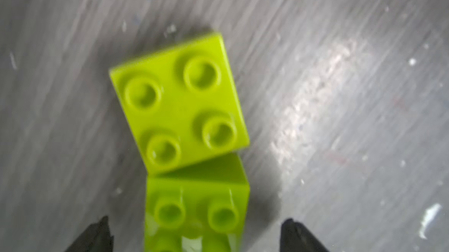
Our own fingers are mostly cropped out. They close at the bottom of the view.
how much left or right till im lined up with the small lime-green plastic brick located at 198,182 0.002 m to the right
